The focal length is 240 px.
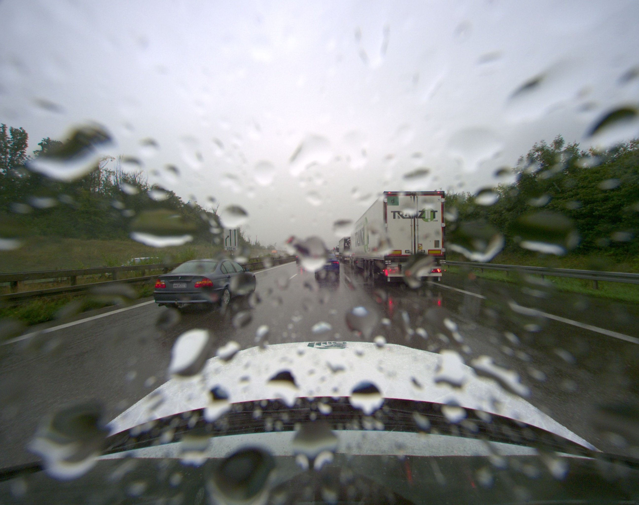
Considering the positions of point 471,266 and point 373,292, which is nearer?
point 373,292

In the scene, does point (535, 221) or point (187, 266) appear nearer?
point (187, 266)

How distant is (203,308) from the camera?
5853mm

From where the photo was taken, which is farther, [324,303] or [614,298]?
[324,303]

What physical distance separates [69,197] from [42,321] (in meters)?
72.2

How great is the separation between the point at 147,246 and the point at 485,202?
59.8 meters

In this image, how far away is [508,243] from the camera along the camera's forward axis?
17498 mm

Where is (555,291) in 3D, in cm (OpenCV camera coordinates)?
(885, 151, 914)

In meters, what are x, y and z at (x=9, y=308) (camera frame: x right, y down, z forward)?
(-6.96, 1.26, 5.29)

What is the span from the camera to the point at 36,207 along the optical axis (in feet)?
195

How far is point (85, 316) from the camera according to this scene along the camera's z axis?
6.48 metres

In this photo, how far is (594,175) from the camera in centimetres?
1203

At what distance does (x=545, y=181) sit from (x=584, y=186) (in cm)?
231

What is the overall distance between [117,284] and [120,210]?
79.4 metres

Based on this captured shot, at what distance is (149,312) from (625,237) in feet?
62.8

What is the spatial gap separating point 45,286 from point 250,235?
1438 centimetres

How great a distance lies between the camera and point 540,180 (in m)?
14.4

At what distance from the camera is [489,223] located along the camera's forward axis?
1767cm

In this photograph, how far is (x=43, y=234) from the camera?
40838 mm

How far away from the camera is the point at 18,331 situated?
5.23 metres

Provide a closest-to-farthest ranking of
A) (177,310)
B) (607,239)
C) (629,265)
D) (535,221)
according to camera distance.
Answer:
(177,310) → (629,265) → (607,239) → (535,221)

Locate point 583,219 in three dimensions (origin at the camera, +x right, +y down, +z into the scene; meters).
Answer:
(12.99, -1.55, 11.99)

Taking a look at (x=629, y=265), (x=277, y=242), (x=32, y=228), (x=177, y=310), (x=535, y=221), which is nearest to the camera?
(x=177, y=310)
